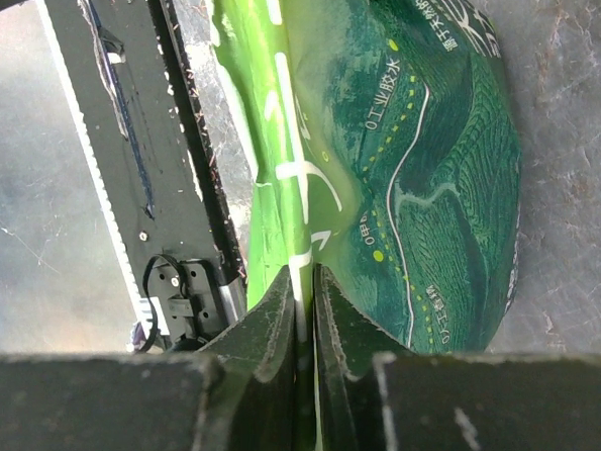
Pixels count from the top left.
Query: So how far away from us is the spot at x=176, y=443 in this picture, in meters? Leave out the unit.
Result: 0.033
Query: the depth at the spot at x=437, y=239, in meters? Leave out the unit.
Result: 0.180
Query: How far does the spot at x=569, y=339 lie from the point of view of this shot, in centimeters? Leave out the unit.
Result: 27.3
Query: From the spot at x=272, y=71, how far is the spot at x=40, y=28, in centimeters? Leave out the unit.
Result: 40.8
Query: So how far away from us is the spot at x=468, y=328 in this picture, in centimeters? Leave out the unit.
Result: 19.7
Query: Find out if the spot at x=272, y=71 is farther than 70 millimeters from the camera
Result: yes
